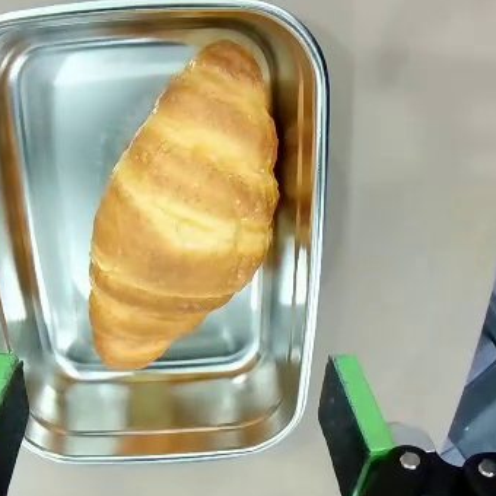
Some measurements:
How much is the width of the golden-brown croissant bread? Tell me briefly.
The physical width of the golden-brown croissant bread comes out to 0.064 meters.

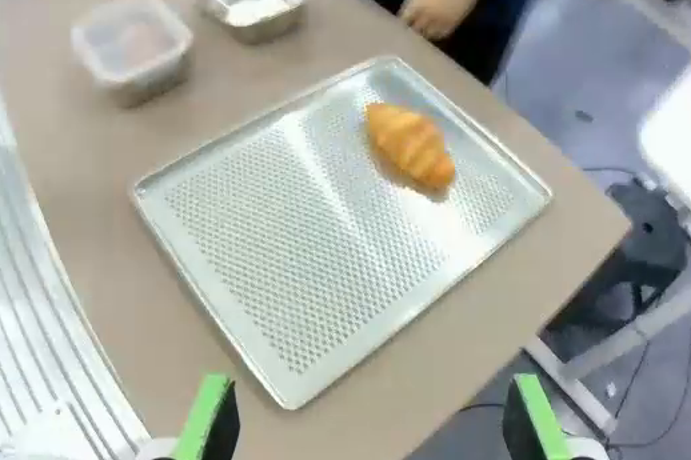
How much is the width of the croissant? Tell me briefly.
The physical width of the croissant comes out to 0.067 meters.

